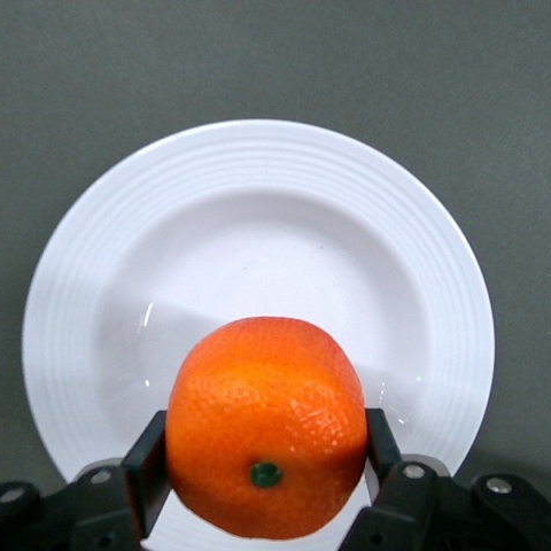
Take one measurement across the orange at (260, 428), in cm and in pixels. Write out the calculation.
Real span ≈ 5.8 cm
Edges: (167, 428), (365, 428)
Apparent span = 365 − 167 = 198 px
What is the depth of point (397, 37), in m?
0.225
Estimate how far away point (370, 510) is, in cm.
9.0
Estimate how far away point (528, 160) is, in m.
0.235
